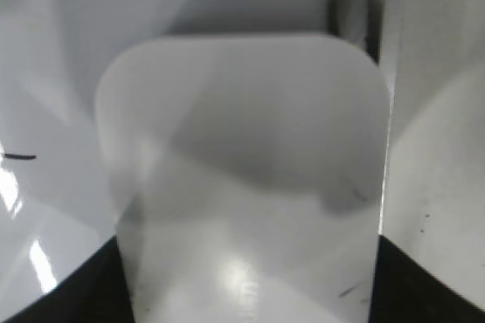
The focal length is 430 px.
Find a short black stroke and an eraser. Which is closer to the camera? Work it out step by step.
Short black stroke: at (5, 155), depth ≈ 12.3 cm
Eraser: at (246, 204), depth ≈ 9.5 cm
Compare the depths: 9.5 < 12.3
Answer: eraser
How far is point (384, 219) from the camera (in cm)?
14.7
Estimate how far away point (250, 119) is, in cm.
8.8
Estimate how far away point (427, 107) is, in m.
0.13
